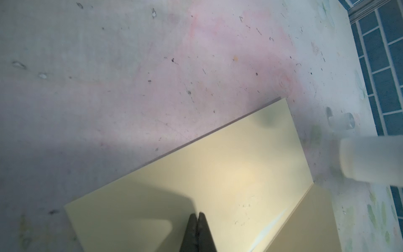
What's the left/right, up/down, in/out move that gets the jaws onto the envelope at (218, 174) in centimeters? 1.9 centimetres to the right, then 1.2 centimetres up, then 2.8 centimetres forward.
